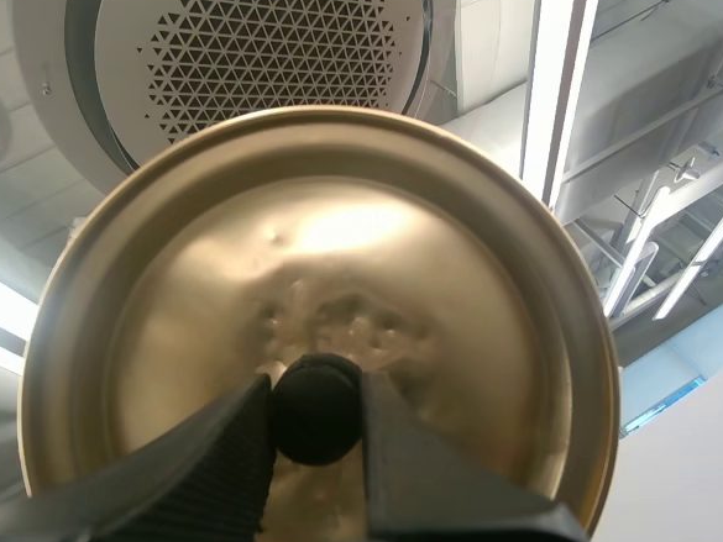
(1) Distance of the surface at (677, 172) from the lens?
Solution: approximately 3.79 m
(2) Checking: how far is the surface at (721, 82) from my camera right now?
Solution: approximately 3.19 m
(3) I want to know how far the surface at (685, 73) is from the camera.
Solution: approximately 2.93 m
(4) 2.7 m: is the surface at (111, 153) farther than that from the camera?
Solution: no
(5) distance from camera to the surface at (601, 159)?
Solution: approximately 3.19 m
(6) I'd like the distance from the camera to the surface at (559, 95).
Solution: approximately 2.00 m
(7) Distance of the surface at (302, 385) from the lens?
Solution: approximately 0.12 m
